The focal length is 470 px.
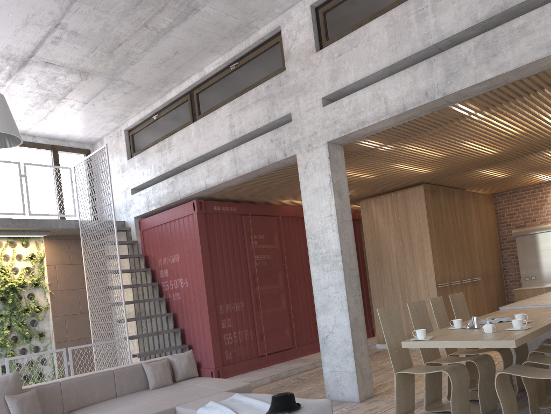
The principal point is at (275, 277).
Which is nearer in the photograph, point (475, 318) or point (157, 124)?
point (475, 318)

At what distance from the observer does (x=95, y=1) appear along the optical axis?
18.2ft

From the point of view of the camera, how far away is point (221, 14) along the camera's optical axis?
241 inches

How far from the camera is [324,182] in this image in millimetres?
5956

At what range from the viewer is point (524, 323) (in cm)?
463

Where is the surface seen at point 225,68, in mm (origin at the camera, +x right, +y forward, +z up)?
(-774, 7258, 3217)

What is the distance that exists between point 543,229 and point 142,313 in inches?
355

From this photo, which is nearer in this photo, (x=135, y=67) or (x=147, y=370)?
(x=147, y=370)

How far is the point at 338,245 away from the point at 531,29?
288 cm

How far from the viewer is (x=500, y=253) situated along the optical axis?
466 inches

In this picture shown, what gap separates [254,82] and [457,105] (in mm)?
3019

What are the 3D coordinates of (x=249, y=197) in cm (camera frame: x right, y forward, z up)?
(-48, 867, 149)

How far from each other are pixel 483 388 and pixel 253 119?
462 cm

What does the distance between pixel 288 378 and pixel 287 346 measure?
128cm

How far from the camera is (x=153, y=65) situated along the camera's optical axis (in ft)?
23.6

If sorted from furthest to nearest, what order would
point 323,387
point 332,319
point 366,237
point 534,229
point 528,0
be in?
1. point 534,229
2. point 366,237
3. point 323,387
4. point 332,319
5. point 528,0

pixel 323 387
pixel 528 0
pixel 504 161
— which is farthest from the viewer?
pixel 504 161

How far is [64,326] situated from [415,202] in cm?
733

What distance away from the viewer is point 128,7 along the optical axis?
5742 mm

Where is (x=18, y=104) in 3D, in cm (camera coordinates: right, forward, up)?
(-434, 795, 292)

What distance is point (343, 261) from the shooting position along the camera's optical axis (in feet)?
19.2

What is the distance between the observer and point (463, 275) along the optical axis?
1012cm

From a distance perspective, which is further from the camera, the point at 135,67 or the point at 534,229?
the point at 534,229
